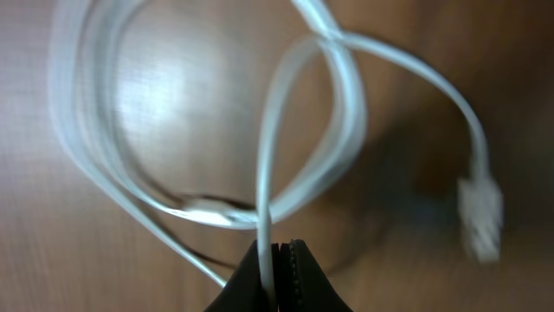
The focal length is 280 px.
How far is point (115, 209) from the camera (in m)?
0.13
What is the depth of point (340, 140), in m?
0.12
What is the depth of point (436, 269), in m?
0.14
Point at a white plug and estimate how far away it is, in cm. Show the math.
Pixel: (479, 194)
Opposite edges: (460, 218), (502, 218)
Size in pixels = 502 - 460 = 42 px
Actual size: about 1.9 cm
Distance = focal length * actual size / size in pixels = 280 * 1.9 / 42 = 12.7 cm
